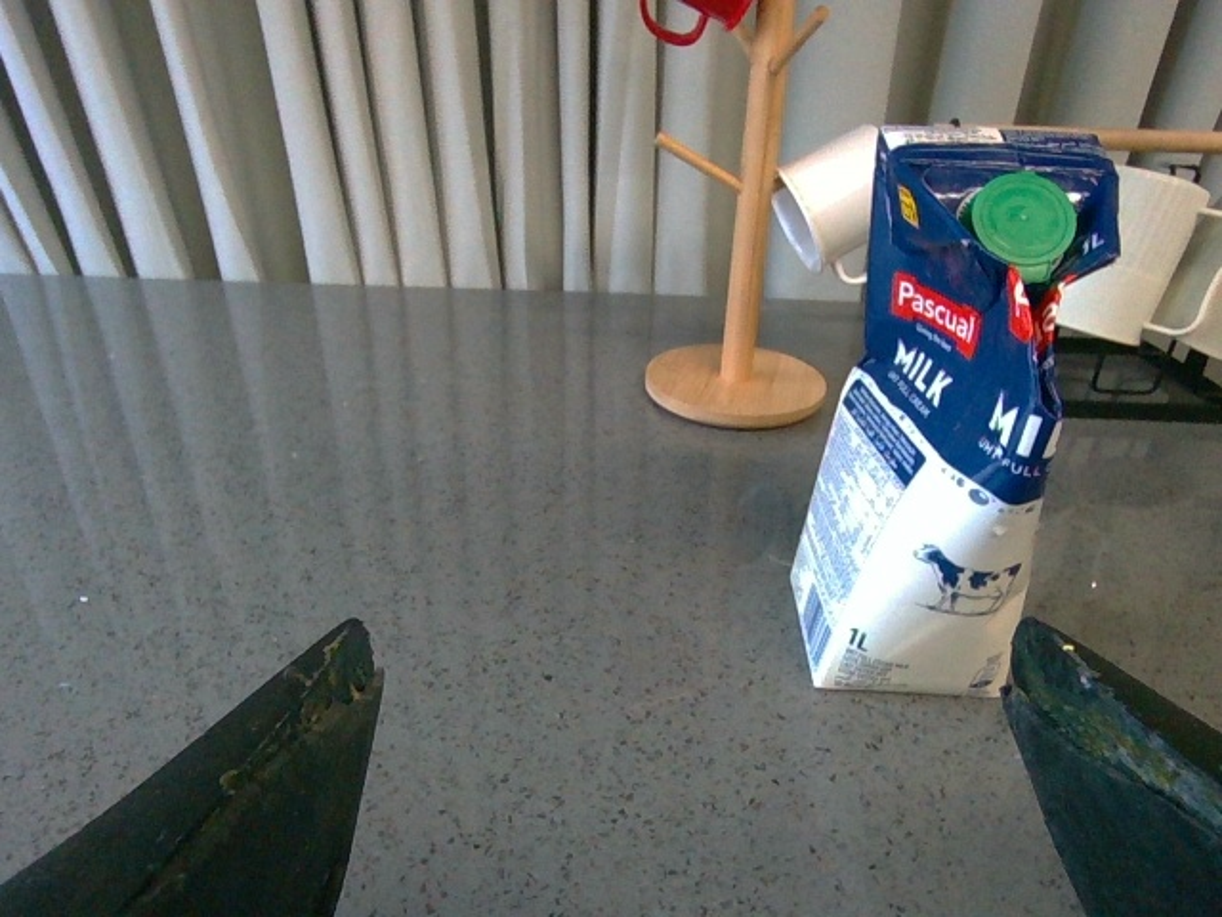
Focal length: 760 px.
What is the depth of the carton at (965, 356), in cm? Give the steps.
True span ~ 19.8 cm
Edges: (899, 690), (1011, 128)
Apparent span = sqrt((1011 - 899)**2 + (690 - 128)**2) = 573 px
Depth = focal length * true span / apparent span = 760 * 19.8 / 573 = 26.3 cm
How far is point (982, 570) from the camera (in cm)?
23.8
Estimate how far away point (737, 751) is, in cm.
26.7
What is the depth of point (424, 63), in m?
0.646
